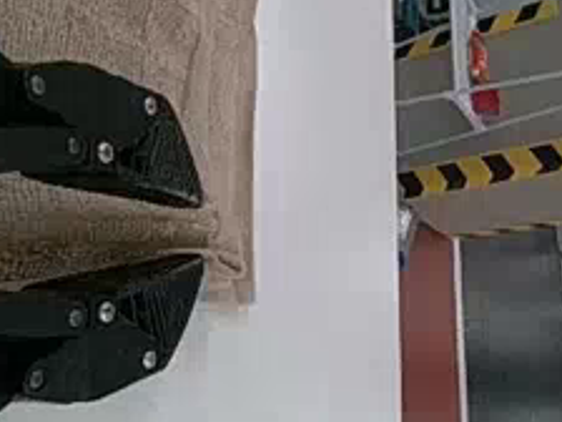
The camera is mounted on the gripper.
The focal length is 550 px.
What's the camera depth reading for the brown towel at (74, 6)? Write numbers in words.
Nine inches.
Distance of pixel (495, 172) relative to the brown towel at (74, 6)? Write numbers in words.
Seventy-eight inches.
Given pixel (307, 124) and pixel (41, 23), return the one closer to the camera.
Pixel (41, 23).
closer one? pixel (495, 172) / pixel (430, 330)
Pixel (495, 172).
